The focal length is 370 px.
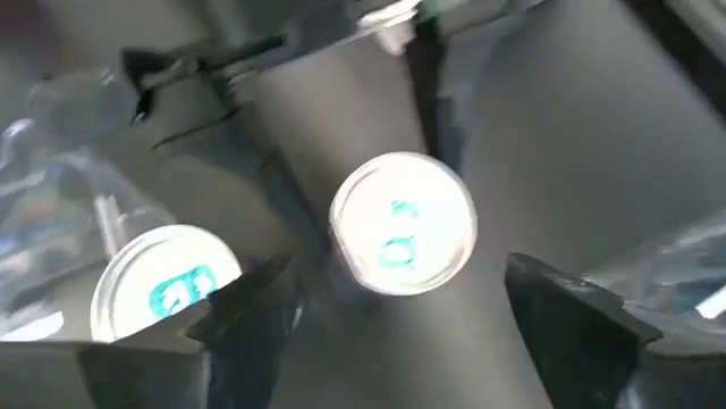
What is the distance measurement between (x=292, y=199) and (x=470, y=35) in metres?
0.087

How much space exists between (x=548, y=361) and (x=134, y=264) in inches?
5.34

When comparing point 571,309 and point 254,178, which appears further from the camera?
point 254,178

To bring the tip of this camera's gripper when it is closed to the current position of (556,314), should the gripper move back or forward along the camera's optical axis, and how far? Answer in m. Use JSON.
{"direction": "back", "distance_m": 0.027}

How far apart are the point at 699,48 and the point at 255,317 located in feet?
1.365

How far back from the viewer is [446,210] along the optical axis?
0.139 meters

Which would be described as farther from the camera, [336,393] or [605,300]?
[336,393]

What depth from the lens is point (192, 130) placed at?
11.8 cm

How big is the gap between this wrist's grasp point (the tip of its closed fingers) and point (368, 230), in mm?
30

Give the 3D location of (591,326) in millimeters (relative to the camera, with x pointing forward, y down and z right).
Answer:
(71, 23, 43)

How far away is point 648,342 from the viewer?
5.9 cm

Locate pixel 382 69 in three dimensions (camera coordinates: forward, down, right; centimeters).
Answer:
(31.3, -11.6, 1.4)

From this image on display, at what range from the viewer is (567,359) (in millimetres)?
78

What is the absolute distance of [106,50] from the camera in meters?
0.320

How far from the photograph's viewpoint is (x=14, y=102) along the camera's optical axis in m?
0.304

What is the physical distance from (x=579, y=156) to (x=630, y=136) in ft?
0.157

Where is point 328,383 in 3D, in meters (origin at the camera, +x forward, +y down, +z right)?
(0.244, 0.117, -0.025)

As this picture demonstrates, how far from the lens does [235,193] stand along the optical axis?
28.1 centimetres

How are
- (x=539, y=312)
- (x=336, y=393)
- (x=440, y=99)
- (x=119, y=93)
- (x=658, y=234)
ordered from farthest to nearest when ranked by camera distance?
(x=658, y=234) > (x=336, y=393) > (x=440, y=99) > (x=119, y=93) > (x=539, y=312)

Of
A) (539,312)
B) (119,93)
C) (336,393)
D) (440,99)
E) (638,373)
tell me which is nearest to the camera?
(638,373)

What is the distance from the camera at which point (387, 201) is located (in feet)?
0.458

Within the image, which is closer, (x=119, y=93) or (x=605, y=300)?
(x=605, y=300)

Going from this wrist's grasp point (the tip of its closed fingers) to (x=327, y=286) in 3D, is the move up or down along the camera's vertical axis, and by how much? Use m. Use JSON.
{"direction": "down", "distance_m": 0.038}

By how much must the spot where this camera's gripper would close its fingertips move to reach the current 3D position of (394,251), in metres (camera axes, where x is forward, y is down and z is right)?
(0.024, -0.002, -0.001)

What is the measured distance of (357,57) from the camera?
317 millimetres

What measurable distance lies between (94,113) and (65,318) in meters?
0.220

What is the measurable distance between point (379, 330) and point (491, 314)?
0.259ft
